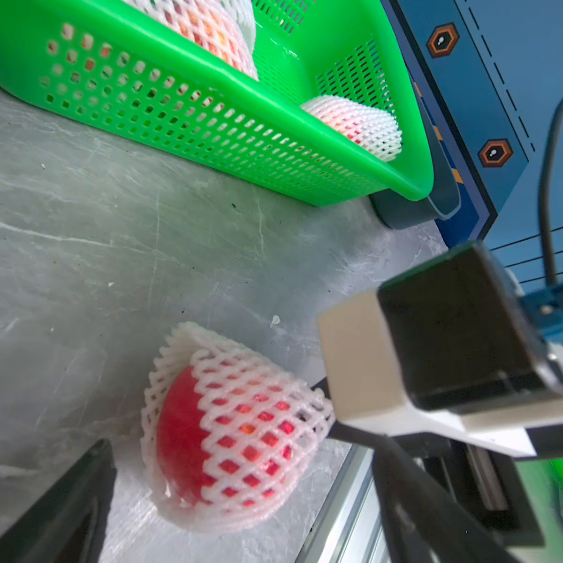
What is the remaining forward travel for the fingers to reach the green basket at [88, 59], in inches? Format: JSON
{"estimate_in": 4.2}
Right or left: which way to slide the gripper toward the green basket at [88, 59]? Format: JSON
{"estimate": "left"}
